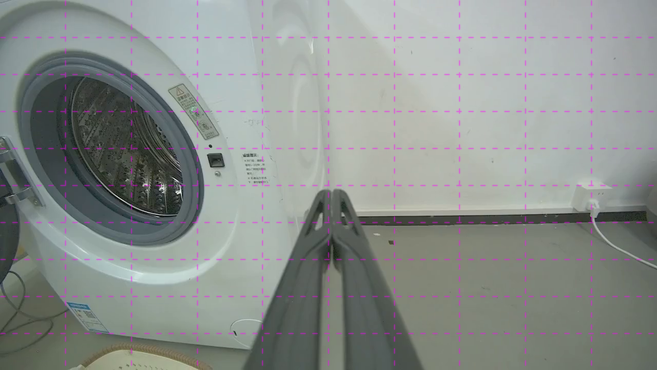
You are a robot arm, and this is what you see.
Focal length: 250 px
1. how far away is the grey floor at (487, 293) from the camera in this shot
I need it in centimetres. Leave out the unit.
67.6
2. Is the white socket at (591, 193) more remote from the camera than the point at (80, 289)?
Yes
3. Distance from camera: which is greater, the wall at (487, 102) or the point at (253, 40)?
wall at (487, 102)
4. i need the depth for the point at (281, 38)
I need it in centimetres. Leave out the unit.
39.1
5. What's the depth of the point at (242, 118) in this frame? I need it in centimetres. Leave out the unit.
32.7
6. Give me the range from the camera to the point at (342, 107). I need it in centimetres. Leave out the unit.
80.9
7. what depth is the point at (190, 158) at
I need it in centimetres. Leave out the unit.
38.3
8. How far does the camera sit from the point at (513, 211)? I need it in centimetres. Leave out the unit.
89.0
